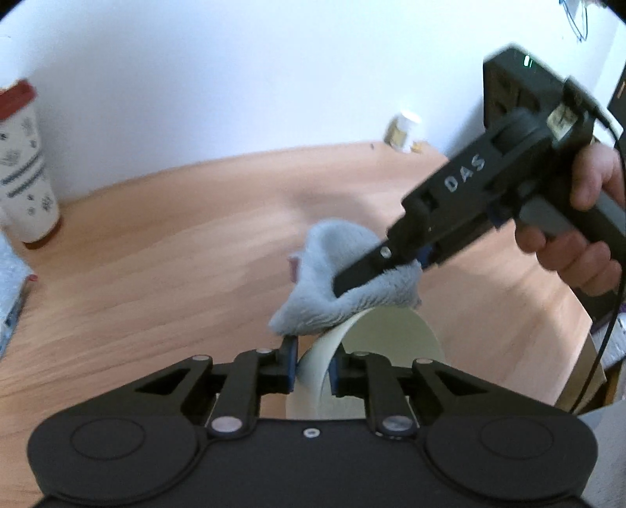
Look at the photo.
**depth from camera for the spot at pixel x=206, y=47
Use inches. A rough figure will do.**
From the viewpoint of this photo, the spot at pixel x=206, y=47 is 9in away.

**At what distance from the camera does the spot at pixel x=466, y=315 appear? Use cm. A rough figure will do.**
In camera coordinates, the spot at pixel x=466, y=315 has a depth of 26cm.

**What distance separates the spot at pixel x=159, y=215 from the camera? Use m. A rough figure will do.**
Along the camera's viewing axis, the spot at pixel x=159, y=215 is 0.27m out.

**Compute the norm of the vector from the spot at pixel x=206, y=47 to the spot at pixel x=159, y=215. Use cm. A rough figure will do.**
From the spot at pixel x=206, y=47 to the spot at pixel x=159, y=215 it is 20cm.

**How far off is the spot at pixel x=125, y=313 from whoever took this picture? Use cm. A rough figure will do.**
Relative to the camera, the spot at pixel x=125, y=313 sits at a depth of 20cm.

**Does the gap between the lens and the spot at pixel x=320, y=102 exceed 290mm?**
Yes.

